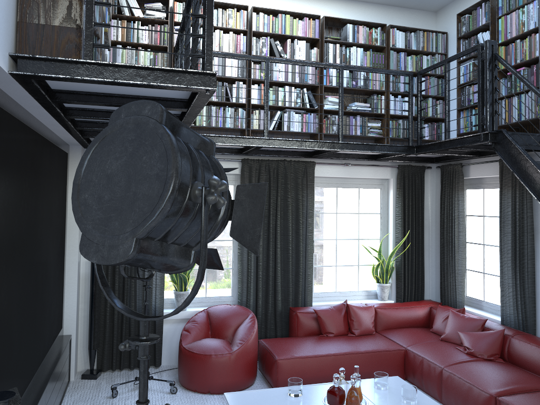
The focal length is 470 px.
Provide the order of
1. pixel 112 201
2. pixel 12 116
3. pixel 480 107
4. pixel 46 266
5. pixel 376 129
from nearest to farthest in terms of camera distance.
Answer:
pixel 112 201, pixel 12 116, pixel 46 266, pixel 480 107, pixel 376 129

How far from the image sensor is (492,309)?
18.0 feet

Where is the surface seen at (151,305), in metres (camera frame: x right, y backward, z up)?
(-1.31, -5.16, -1.34)

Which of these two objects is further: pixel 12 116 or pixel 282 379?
pixel 282 379

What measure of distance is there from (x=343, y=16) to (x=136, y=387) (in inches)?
196

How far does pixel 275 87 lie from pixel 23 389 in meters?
3.87

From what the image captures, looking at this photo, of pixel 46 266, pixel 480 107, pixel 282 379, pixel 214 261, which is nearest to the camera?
pixel 214 261

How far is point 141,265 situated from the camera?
105 centimetres

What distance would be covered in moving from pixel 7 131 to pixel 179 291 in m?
3.17

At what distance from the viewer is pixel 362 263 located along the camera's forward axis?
619cm

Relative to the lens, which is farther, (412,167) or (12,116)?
(412,167)

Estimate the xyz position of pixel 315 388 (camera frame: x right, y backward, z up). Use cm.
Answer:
(39, -409, -180)

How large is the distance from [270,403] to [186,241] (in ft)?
10.3

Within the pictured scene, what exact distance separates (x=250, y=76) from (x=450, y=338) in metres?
3.64

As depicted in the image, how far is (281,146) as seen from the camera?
4785 millimetres

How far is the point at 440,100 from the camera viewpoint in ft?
20.1

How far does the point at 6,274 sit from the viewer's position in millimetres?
2602

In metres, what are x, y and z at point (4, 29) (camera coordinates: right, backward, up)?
(-1.16, -2.03, 0.67)

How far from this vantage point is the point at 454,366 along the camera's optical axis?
4.36 metres

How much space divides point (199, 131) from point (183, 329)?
224cm

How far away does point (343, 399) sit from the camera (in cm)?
372

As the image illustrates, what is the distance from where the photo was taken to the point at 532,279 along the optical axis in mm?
4717

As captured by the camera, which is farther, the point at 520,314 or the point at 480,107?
the point at 520,314
